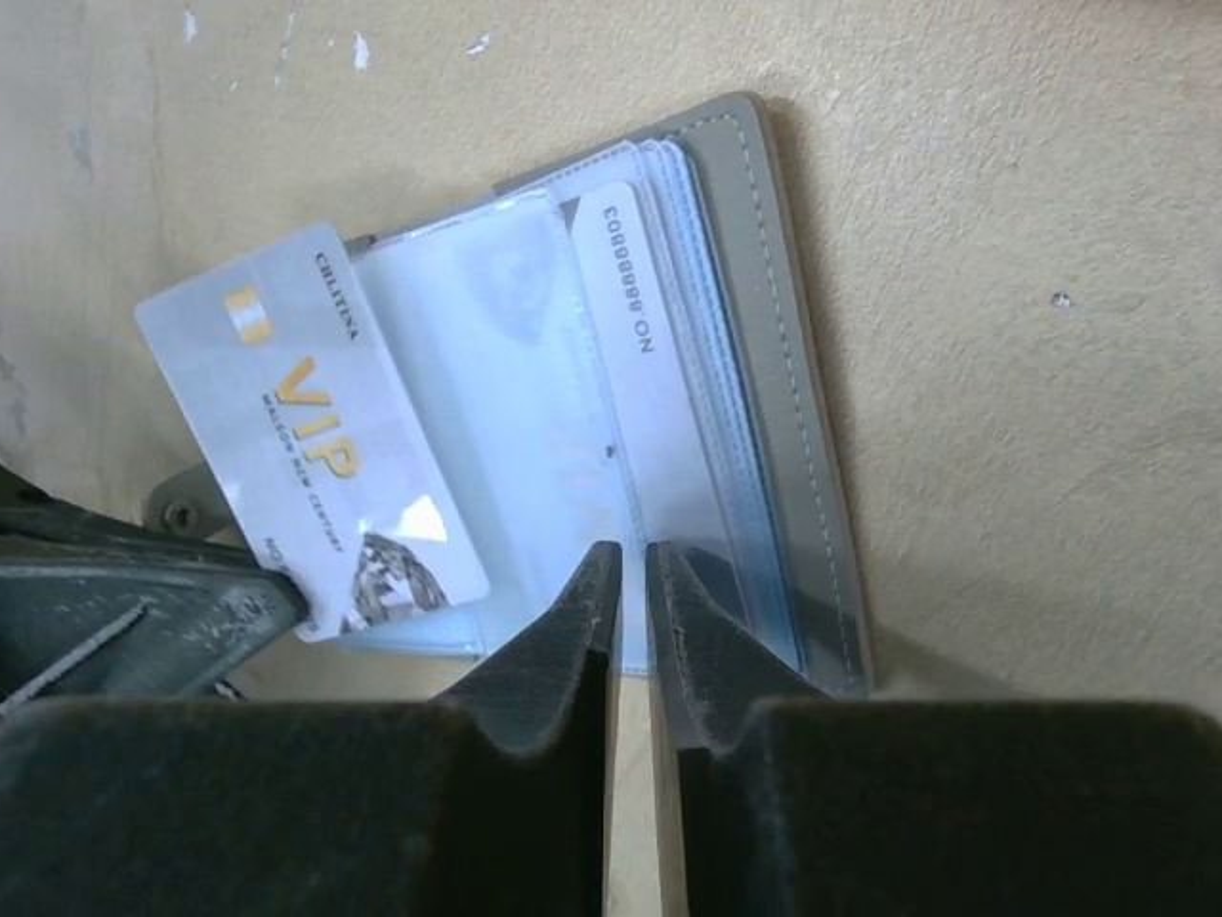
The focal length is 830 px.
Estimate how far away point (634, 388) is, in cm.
14.4
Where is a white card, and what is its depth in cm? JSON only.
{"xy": [644, 287], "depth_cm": 13.7}
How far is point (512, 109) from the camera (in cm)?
15.9
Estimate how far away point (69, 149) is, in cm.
27.3
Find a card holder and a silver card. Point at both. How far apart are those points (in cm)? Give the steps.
Card holder: pixel (781, 346), depth ~ 13.0 cm
Silver card: pixel (312, 459), depth ~ 18.0 cm
Difference across the image ~ 9.5 cm
Depth difference = 18.0 - 13.0 = 5.0 cm
Total distance = sqrt(difference across the image**2 + depth difference**2) = sqrt(9.5**2 + 5.0**2) = 10.7 cm
